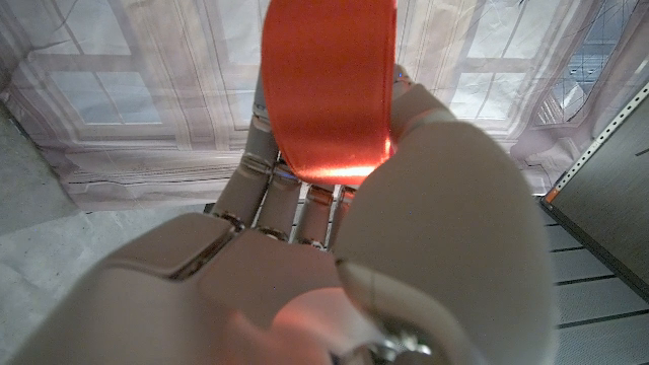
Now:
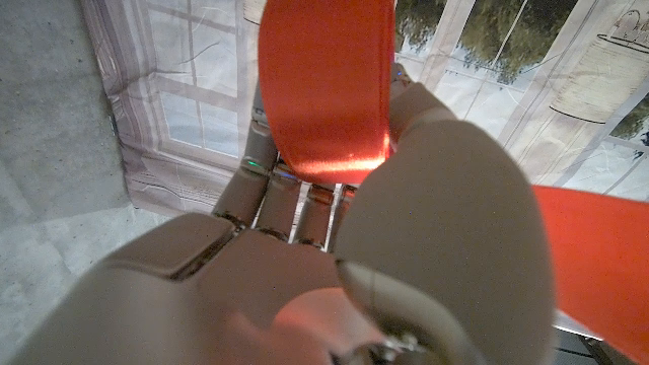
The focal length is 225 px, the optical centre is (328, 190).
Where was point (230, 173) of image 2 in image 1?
[162, 142]
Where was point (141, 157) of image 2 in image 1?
[65, 155]
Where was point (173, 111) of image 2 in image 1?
[74, 91]
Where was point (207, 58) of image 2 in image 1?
[79, 16]
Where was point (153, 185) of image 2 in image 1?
[93, 181]
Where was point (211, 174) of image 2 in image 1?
[144, 150]
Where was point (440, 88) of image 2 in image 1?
out of view
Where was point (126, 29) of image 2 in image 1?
out of view
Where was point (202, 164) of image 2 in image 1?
[130, 142]
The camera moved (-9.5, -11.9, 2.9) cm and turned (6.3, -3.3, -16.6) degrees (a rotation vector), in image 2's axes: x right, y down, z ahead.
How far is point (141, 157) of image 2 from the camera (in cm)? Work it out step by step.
In image 1: (65, 155)
Lens distortion: small
Without the rotation = (65, 155) rotated by (-6.3, 3.3, 16.6) degrees = (115, 116)
Parallax in y = 116 − 157 = -41 px
Pixels from centre = 116 − 190 = -74 px
Depth = (focal length × move down − pixels from centre × move ahead) / parallax = (225 × (-11.9) − (-74) × 2.9) / (-41) = (-2677.5 − (-214.6)) / (-41) = -2462.9 / (-41) = 60.1 cm
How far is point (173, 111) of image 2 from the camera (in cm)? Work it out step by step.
In image 1: (74, 91)
Lens distortion: small, but non-square pixels can throw off triangulation
Depth ≈ 51.4 cm
